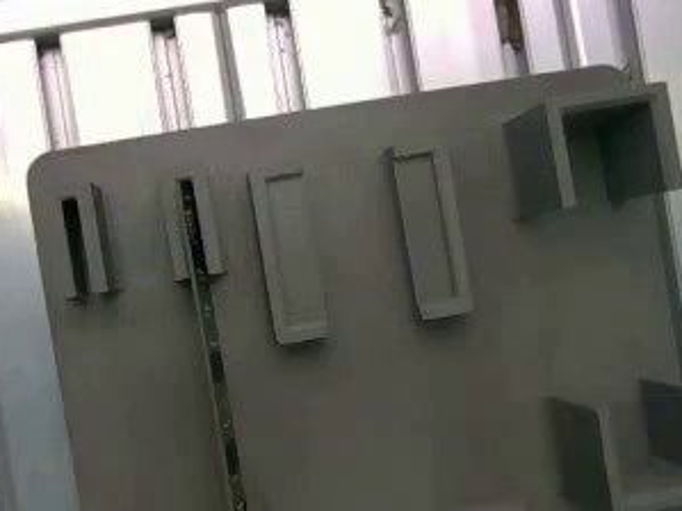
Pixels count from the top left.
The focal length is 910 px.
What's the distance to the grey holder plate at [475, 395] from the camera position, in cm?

30.8 cm.

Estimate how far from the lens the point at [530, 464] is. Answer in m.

0.310 m.

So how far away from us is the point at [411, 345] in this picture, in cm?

30.6 cm.

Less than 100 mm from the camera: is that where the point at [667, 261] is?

No.

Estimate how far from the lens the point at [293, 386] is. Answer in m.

0.300 m.

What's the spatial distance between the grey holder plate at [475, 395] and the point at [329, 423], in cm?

5.0 cm.

